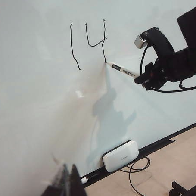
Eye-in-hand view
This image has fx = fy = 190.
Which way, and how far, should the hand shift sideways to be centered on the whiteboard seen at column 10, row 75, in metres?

0.176 meters to the left

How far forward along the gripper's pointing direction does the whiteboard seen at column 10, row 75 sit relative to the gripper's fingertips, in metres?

0.362 meters

